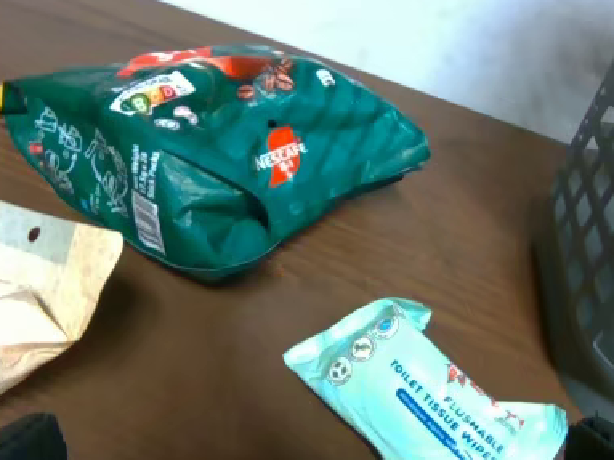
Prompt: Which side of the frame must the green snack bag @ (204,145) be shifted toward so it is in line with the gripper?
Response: right

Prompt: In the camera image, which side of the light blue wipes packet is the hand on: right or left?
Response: left

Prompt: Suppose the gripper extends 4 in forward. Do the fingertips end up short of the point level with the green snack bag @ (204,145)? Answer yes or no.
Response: Yes.

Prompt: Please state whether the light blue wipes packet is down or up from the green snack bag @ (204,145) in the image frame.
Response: down

